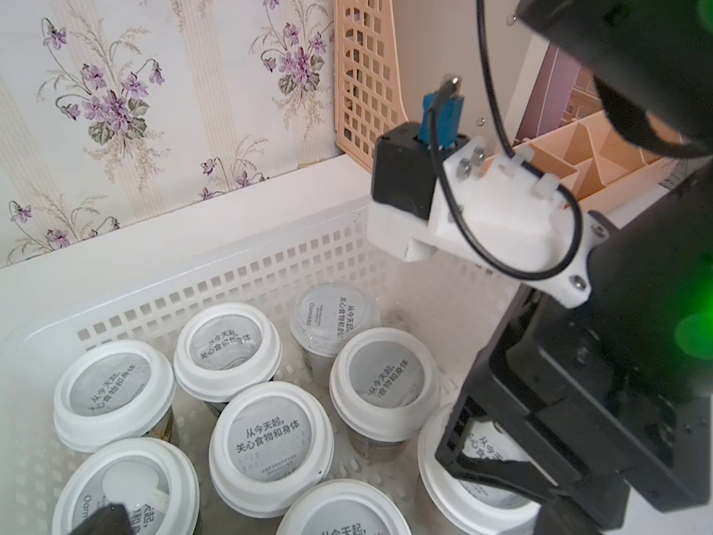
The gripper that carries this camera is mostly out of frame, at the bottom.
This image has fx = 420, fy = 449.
### So is the yogurt cup at (273, 434) left of the fingers, or right of them?
left

### Would the hand remain short of the yogurt cup at (273, 434) following a 0.3m forward move along its axis? Answer yes or no.
No

### Relative to where the hand is now, is the white perforated basket at (223, 274) left or right?
left

### How far does the hand need to go straight ahead to be even with the white perforated basket at (223, 274), in meters?
0.227

